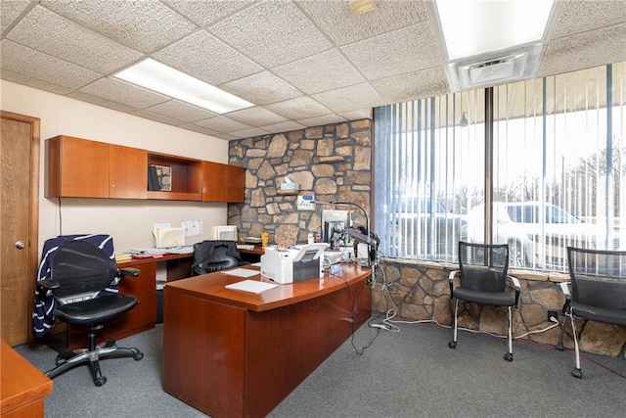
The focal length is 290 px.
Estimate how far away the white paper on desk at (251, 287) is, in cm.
205.8
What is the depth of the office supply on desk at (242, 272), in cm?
251.2
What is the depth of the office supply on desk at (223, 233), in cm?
461.7
